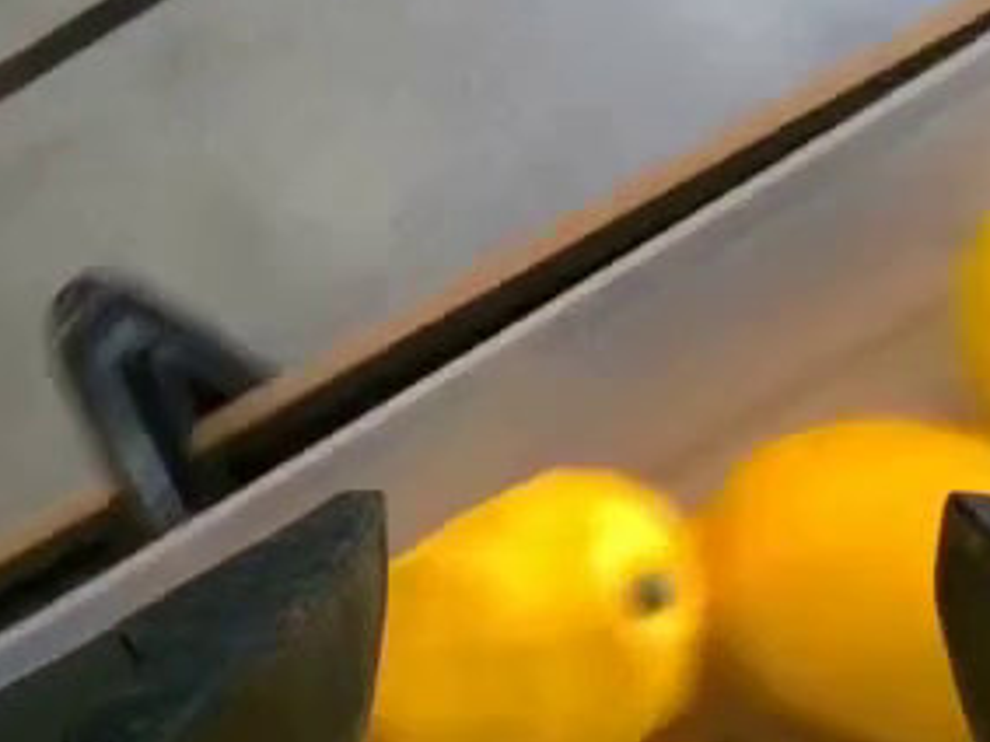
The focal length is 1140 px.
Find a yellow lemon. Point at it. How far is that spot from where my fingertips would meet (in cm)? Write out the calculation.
Where the fingertips would meet: at (671, 545), depth ≈ 11.0 cm
Yellow lemon: at (823, 509), depth ≈ 16.8 cm
Ahead = object depth - fingertip depth = 16.8 - 11.0 = 5.8 cm
Right of the fingertips ≈ 2.8 cm
Down from the fingertips ≈ 0.5 cm
Distance = √(ahead² + right² + down²) = √(5.8² + 2.8² + 0.5²) = 6.5 cm
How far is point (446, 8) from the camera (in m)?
1.422
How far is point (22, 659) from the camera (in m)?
0.182
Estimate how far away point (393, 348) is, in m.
0.232
